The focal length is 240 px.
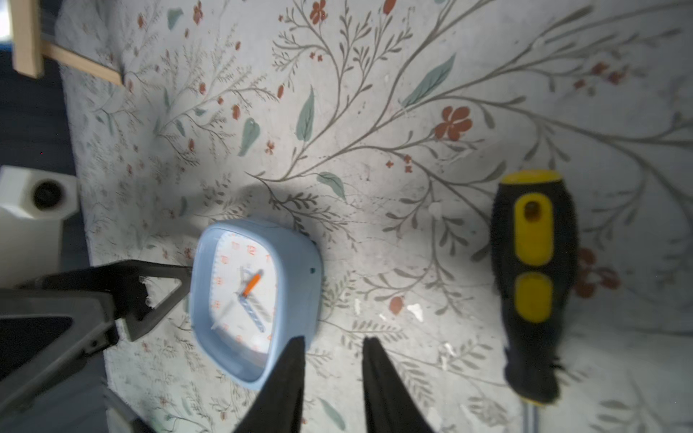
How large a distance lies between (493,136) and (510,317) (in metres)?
0.074

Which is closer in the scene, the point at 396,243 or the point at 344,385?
the point at 396,243

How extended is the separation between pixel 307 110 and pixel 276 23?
0.069 metres

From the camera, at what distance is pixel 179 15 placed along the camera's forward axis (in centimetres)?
25.3

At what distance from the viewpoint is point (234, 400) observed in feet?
0.855

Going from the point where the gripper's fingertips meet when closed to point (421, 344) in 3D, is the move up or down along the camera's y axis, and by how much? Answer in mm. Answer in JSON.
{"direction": "down", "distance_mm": 21}

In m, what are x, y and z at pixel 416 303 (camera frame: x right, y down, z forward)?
(0.046, 0.049, 0.139)

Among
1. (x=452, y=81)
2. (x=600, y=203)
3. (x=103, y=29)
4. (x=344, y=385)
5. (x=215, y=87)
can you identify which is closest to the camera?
(x=600, y=203)

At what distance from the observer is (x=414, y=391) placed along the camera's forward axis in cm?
14.4

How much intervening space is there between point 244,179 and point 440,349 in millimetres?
189

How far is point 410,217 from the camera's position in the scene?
13.7 cm

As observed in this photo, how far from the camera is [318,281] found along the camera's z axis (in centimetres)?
17.1

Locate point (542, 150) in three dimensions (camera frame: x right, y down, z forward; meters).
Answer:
(0.088, -0.024, 0.103)

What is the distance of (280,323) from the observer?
0.466ft

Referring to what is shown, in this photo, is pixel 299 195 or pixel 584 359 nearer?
pixel 584 359

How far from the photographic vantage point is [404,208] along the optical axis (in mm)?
138

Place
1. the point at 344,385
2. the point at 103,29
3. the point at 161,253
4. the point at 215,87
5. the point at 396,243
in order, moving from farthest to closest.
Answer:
the point at 103,29 > the point at 161,253 > the point at 215,87 > the point at 344,385 > the point at 396,243

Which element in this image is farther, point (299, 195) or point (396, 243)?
point (299, 195)

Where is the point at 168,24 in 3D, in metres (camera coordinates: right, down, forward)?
(-0.186, -0.194, 0.269)

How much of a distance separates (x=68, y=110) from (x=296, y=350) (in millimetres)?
794

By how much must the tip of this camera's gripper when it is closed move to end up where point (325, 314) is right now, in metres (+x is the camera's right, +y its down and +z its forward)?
(-0.008, 0.020, 0.083)

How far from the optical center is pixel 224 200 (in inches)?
9.37

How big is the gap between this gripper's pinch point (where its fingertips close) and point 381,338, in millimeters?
69

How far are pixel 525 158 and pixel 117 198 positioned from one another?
56.0 cm

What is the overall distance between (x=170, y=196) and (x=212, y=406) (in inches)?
9.53

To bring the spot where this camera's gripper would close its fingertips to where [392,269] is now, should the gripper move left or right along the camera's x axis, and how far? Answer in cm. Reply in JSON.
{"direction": "right", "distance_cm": 3.3}

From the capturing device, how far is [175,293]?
0.222m
